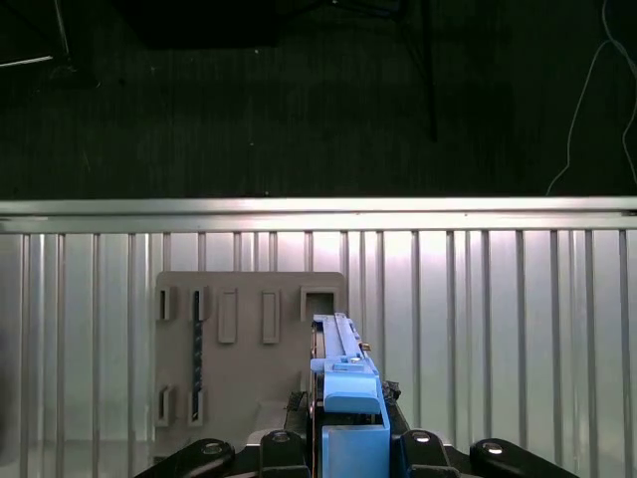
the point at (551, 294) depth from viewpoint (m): 0.44
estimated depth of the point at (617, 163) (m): 1.26
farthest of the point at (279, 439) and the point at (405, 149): point at (405, 149)
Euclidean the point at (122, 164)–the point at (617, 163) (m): 1.59
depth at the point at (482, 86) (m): 1.26
